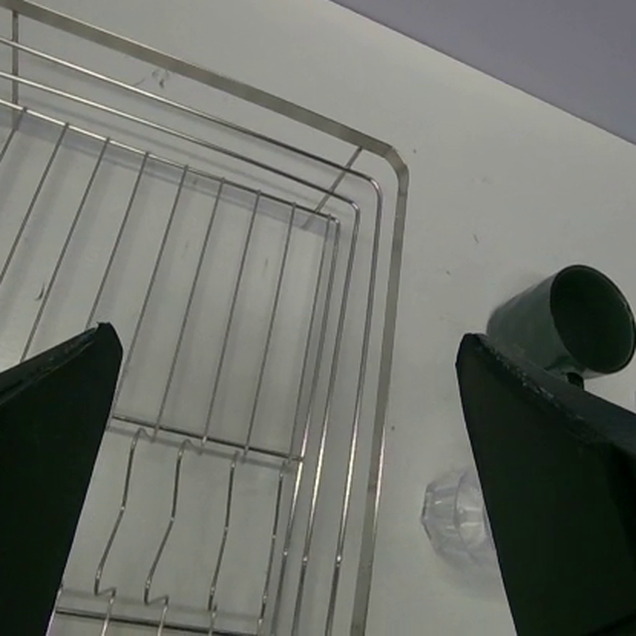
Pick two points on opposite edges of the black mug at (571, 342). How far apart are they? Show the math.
Physical span ≈ 8.2 cm
Opposite edges: (537, 283), (591, 376)
Span in pixels = √((591 - 537)² + (376 - 283)²) = 108 px
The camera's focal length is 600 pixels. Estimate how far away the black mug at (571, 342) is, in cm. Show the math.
Depth = focal length × physical span / span in pixels = 600 × 8.2 / 108 = 45.6 cm
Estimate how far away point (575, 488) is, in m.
0.085
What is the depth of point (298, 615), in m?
0.395
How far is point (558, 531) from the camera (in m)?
0.091
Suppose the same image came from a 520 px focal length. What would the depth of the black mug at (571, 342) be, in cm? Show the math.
Depth = focal length × physical span / span in pixels = 520 × 8.2 / 108 = 39.5 cm
